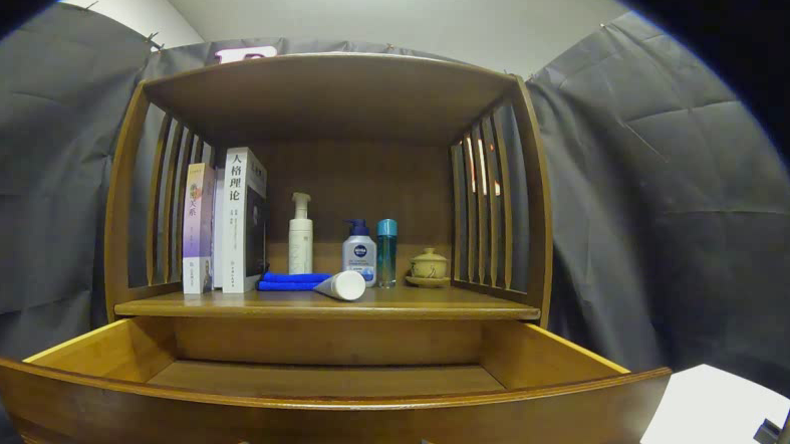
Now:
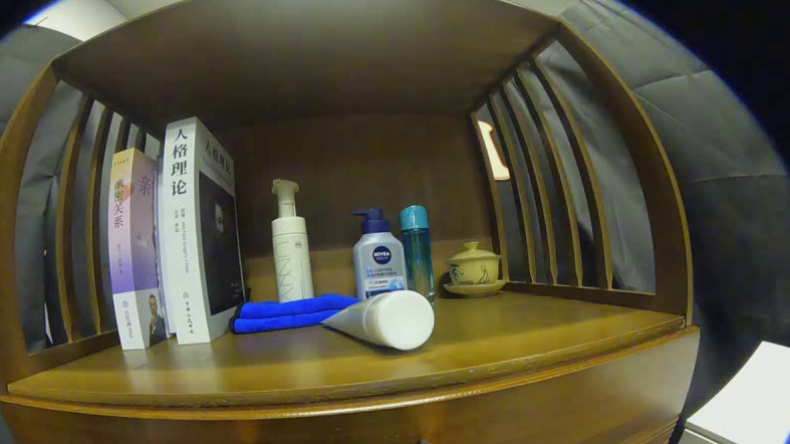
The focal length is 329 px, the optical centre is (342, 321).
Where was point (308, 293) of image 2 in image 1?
[308, 271]
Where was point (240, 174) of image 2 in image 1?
[270, 182]
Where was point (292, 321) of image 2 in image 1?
[295, 286]
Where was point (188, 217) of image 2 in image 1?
[239, 215]
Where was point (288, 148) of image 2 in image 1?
[309, 164]
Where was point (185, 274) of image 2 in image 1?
[233, 250]
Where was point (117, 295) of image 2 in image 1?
[187, 258]
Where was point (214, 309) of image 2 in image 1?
[248, 274]
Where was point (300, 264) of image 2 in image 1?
[305, 251]
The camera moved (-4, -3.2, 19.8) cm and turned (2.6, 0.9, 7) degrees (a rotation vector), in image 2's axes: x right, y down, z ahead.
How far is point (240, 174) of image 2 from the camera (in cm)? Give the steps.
Match in image 1: (270, 182)
Lens distortion: too large to triangulate
Depth by eye ≈ 45.5 cm
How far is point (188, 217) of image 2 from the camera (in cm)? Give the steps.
Match in image 1: (239, 215)
Lens distortion: too large to triangulate
Depth by eye ≈ 27.1 cm
